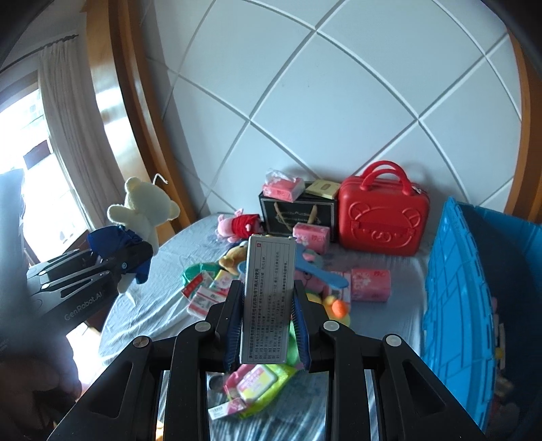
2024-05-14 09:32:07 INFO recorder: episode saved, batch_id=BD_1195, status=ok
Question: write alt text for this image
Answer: A white robot gripper reaches over a surface piled with toys and packages in front of a white padded wall.

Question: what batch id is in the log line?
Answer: BD_1195

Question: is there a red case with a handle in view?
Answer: Yes, a red case with a handle sits at the back near the padded wall.

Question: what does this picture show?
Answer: A wide view of a room with black robot arms and a white gripper over a cluttered surface holding plush toys, packages and a red case, with a blue container on the right and a window on the left.

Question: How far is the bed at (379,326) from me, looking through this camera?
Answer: 46.3 centimeters

